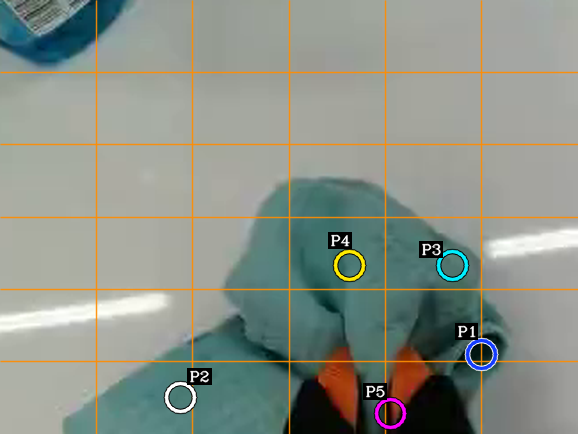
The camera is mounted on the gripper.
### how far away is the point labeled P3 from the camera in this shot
Around 14.4 centimetres.

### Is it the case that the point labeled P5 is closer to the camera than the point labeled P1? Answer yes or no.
yes

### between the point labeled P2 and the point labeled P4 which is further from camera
The point labeled P2 is the more distant one.

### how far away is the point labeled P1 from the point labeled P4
About 6.1 centimetres apart.

